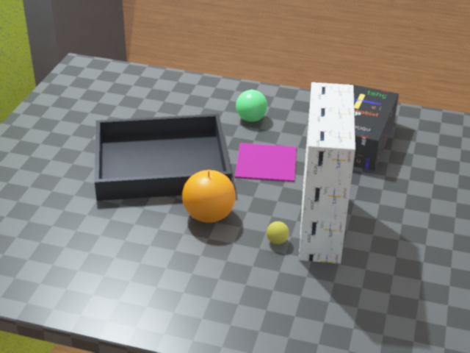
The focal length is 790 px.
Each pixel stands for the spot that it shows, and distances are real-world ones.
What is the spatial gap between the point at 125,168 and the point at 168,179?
0.108 m

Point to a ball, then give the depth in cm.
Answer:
[277,232], 115.2 cm

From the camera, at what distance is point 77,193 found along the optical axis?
126.5 centimetres

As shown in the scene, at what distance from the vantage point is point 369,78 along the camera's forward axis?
3266 millimetres

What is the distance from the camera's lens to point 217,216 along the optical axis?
3.875 ft

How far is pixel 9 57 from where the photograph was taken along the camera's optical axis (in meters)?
1.608

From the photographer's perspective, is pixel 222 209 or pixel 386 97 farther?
pixel 386 97

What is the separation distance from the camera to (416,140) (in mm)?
1404

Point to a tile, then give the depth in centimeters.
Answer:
[266,162], 133.5 centimeters

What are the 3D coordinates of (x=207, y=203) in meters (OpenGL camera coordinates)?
(-0.041, -0.039, -1.165)

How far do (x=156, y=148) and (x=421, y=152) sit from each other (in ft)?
1.511

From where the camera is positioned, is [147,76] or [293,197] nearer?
[293,197]

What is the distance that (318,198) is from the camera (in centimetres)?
107.7

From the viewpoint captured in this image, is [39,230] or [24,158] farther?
[24,158]

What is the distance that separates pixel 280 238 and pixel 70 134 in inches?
18.31

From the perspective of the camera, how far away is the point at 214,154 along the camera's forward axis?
4.438 ft

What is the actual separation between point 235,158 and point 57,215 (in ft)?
1.040

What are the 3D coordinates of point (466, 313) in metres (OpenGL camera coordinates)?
(0.312, -0.185, -1.066)

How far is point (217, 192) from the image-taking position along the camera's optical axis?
1.167 meters
